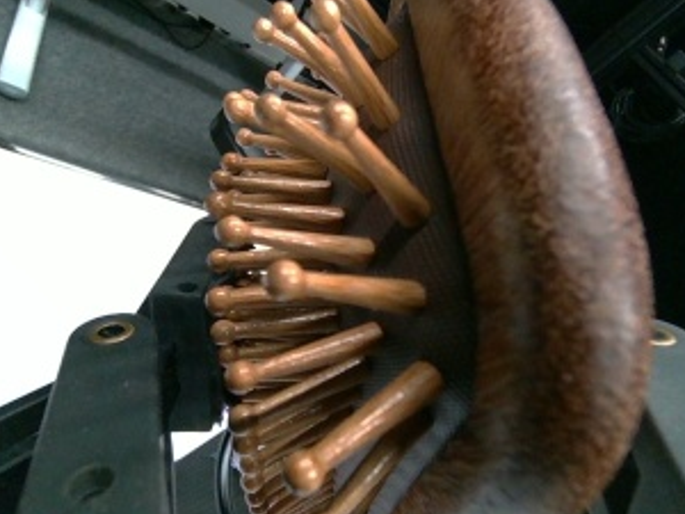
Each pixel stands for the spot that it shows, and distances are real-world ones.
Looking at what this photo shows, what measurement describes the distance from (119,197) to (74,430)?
35.3 cm

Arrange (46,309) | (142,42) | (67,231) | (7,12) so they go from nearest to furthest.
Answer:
(46,309) < (67,231) < (7,12) < (142,42)

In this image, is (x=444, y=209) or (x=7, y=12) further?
(x=7, y=12)

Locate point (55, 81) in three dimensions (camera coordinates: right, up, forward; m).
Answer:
(-0.745, 0.457, 1.245)

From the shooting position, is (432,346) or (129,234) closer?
(432,346)

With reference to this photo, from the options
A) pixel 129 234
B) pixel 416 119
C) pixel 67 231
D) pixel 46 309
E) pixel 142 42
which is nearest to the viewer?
pixel 416 119

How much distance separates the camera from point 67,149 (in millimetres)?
1159

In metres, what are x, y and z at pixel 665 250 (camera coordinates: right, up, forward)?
(0.719, 0.016, 1.128)

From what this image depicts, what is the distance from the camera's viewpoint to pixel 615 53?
3.784 ft

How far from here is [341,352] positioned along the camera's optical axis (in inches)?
2.99

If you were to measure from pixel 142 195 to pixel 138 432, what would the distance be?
1.216ft

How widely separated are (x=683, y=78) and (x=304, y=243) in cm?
134.5

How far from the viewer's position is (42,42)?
4.224 feet

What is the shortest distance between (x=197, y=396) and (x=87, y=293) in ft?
0.812

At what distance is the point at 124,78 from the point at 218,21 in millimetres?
327

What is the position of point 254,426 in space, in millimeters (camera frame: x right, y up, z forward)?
(-14, -27, 79)

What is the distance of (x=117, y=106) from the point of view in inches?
53.12

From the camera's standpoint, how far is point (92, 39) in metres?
1.430

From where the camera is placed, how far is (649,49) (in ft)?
3.780

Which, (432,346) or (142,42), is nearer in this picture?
(432,346)

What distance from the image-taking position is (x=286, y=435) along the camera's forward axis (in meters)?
0.081

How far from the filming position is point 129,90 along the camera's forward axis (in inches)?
55.99

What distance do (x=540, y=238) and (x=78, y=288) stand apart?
307 millimetres
